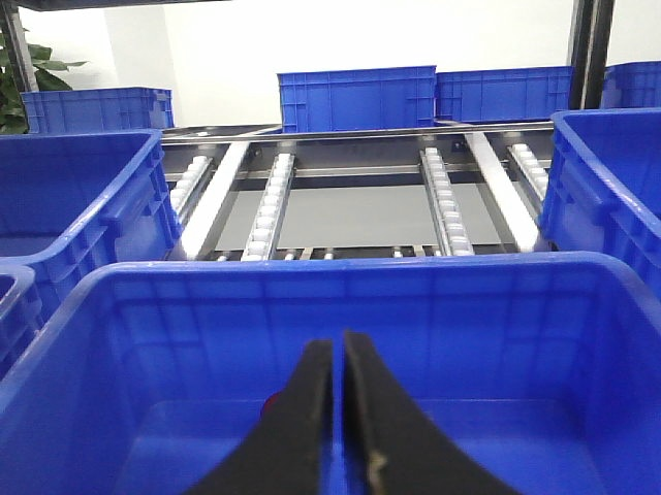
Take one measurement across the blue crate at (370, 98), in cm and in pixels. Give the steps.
Physical size ~ 41.7 cm
Edges: (281, 104), (433, 96)
Apparent size = sqrt((433 - 281)**2 + (104 - 96)**2) = 152 px
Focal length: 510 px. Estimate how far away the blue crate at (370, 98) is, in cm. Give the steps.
Depth = focal length * physical size / apparent size = 510 * 41.7 / 152 = 139.9 cm
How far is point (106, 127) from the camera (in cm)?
175.3
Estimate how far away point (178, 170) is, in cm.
108.7
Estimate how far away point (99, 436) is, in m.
0.410
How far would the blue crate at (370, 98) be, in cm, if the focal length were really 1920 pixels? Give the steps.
Depth = focal length * physical size / apparent size = 1920 * 41.7 / 152 = 526.7 cm
